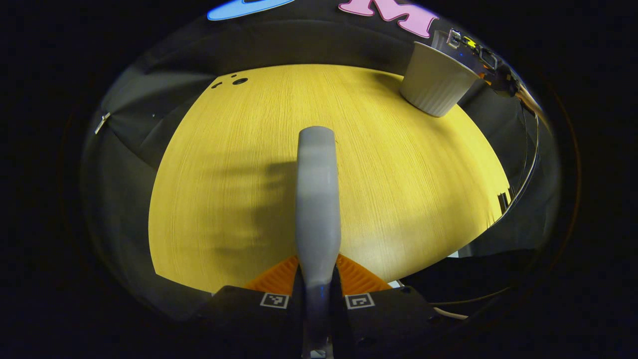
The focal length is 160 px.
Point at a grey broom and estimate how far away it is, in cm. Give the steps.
Location: (317, 199)
Endpoints: (295, 242), (340, 242)
Apparent span = 340 - 295 = 45 px
Real span ≈ 3.2 cm
Depth = focal length × real span / apparent span = 160 × 3.2 / 45 = 11.4 cm
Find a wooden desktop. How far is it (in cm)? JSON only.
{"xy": [399, 179], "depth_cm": 25.8}
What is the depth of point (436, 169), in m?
0.277
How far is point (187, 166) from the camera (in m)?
0.239
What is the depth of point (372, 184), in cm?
25.0
